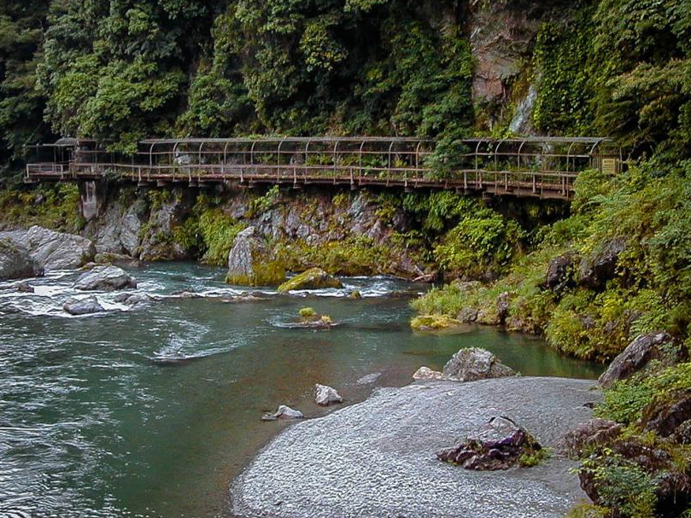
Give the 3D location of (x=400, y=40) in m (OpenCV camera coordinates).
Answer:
(2.31, -9.27, 33.83)

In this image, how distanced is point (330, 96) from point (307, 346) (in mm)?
18372

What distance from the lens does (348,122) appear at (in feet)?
116

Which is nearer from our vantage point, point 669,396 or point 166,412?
point 669,396

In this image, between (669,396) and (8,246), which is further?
(8,246)

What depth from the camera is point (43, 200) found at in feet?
160

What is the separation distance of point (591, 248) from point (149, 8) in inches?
1127

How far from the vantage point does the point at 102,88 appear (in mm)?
39100

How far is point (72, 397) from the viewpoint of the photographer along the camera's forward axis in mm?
16435

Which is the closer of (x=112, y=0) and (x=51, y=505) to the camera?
(x=51, y=505)

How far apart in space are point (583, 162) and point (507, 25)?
25.1 feet

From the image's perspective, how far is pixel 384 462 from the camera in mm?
12480

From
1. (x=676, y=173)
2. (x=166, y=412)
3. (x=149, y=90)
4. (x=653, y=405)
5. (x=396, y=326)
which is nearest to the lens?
(x=653, y=405)

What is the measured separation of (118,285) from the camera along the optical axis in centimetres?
2918

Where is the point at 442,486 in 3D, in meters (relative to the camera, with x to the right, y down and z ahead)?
(1.39, 3.29, 11.47)

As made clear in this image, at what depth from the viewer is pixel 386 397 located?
51.3 ft

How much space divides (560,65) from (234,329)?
16.1m

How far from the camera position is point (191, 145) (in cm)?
3895

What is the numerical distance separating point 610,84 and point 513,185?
5557mm

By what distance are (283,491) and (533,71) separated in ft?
75.8

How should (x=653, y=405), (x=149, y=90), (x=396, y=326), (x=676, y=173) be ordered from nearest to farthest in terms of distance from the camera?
1. (x=653, y=405)
2. (x=676, y=173)
3. (x=396, y=326)
4. (x=149, y=90)

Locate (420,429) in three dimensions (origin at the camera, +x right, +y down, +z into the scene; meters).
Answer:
(1.29, 2.93, 13.64)

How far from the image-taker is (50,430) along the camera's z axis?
14463 mm
